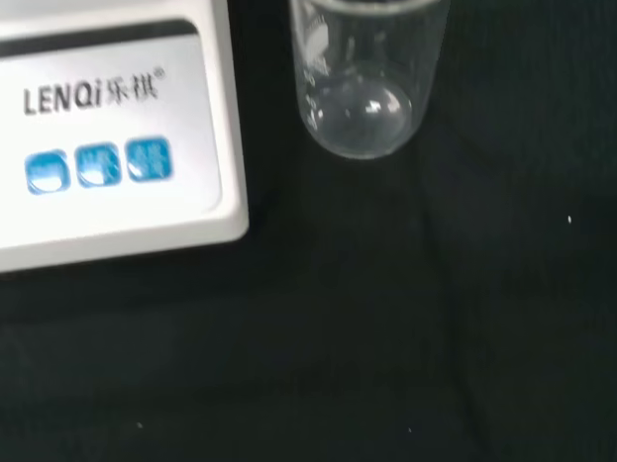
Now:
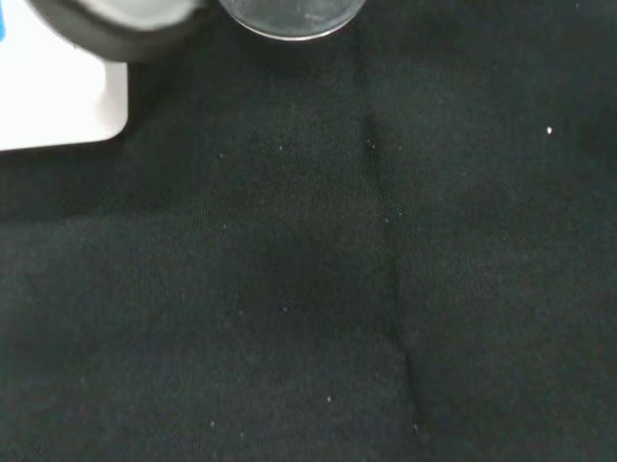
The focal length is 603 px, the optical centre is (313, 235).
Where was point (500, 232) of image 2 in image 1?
[537, 299]
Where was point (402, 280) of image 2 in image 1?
[462, 338]
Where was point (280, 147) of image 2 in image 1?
[361, 239]
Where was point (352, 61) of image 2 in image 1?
[410, 171]
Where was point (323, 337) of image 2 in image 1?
[404, 384]
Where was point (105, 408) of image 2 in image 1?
[246, 441]
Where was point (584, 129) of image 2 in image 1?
[598, 215]
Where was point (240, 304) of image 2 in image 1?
[339, 360]
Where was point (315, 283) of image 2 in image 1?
[395, 342]
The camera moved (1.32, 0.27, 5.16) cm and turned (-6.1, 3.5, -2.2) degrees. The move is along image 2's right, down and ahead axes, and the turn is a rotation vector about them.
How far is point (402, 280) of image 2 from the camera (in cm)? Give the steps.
In image 1: (462, 338)
Lens distortion: small
Corrected for the turn = (462, 338) rotated by (6.1, -3.5, 2.2) degrees = (419, 277)
Parallax in x = 419 − 402 = 17 px
Pixels from centre = 419 − 313 = 106 px
Depth = (focal length × move right − pixels from centre × move ahead) / parallax = (603 × 1.32 − 106 × 5.16) / 17 = (795.96 − 546.96) / 17 = 249 / 17 = 14.6 cm
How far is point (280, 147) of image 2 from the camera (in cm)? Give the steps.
In image 1: (361, 239)
Lens distortion: small
Corrected for the turn = (361, 239) rotated by (6.1, -3.5, 2.2) degrees = (325, 176)
Parallax in x = 325 − 280 = 45 px
Pixels from centre = 325 − 313 = 12 px
Depth = (focal length × move right − pixels from centre × move ahead) / parallax = (603 × 1.32 − 12 × 5.16) / 45 = (795.96 − 61.92) / 45 = 734.04 / 45 = 16.3 cm
